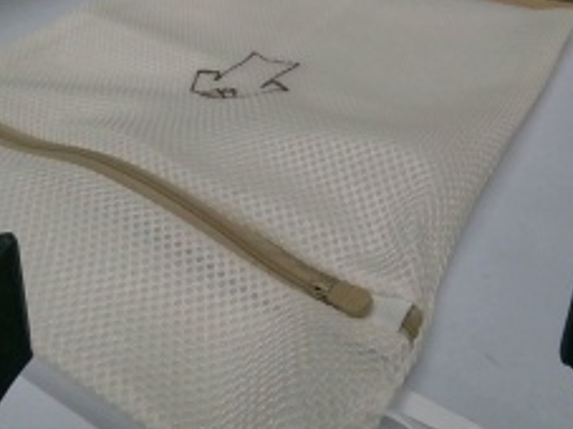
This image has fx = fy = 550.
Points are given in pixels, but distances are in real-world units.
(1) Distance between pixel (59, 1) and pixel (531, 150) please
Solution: They're about 35 centimeters apart.
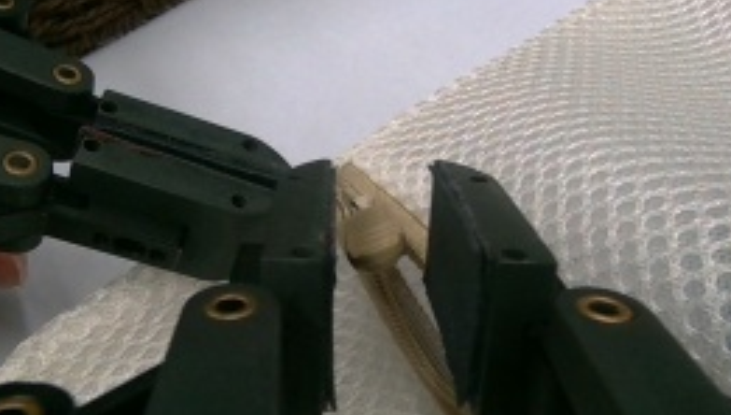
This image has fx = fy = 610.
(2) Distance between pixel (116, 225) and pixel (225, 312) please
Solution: They're about 6 centimeters apart.
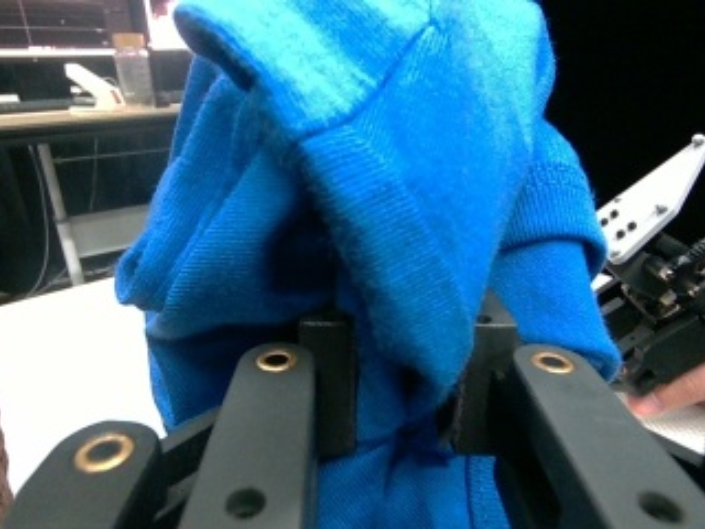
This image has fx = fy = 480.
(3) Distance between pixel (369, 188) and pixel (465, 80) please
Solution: They're about 2 centimeters apart.
